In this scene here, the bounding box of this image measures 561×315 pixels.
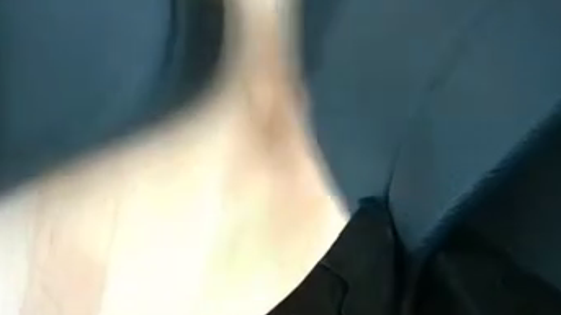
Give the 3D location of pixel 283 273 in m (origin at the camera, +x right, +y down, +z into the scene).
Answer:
(0.002, 0.039, 0.181)

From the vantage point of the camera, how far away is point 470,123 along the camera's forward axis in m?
0.080

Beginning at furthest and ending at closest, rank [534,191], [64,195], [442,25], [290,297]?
[64,195], [534,191], [442,25], [290,297]

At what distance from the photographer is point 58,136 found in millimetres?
214

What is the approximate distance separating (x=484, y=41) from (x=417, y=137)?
0.019 metres

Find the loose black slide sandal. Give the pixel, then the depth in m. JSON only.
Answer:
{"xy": [5, 108], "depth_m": 0.228}

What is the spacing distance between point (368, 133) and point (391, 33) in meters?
0.020

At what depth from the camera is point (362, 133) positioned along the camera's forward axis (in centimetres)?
10.3

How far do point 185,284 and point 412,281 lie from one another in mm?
142

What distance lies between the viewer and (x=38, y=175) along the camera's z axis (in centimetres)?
24.0

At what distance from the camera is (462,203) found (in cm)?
7.7

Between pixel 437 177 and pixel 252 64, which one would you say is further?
pixel 252 64

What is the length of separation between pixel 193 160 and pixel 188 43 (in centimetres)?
4.5

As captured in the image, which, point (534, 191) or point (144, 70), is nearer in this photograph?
point (534, 191)

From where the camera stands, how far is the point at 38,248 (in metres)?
0.250

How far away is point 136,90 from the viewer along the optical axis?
0.186 metres

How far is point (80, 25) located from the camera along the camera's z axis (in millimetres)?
198

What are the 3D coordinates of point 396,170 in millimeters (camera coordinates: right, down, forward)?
(21, 2, 92)
